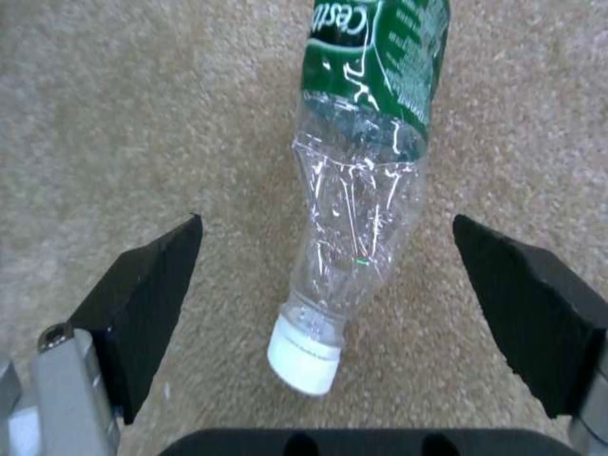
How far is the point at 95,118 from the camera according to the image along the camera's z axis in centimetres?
21.4

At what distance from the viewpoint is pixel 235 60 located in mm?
203

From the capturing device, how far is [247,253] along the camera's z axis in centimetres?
17.5

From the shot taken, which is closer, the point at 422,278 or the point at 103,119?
the point at 422,278

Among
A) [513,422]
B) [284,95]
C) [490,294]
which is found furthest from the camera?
[284,95]

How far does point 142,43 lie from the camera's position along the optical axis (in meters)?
0.220

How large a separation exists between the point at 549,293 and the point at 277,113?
0.151 m

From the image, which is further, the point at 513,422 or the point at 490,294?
the point at 513,422

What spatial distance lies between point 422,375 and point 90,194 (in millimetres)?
216

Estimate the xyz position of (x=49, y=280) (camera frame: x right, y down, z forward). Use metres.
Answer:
(-0.162, 0.024, 0.195)

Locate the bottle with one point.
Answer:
(360, 190)

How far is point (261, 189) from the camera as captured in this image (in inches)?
7.14

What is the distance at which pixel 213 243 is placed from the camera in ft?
0.592

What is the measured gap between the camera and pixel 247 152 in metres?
0.187

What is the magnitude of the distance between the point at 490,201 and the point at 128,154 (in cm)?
21.9

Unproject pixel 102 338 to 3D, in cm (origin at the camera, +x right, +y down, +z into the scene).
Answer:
(-4.6, 1.8, 7.0)

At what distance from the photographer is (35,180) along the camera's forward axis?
0.213 meters

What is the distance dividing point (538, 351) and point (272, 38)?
188 mm
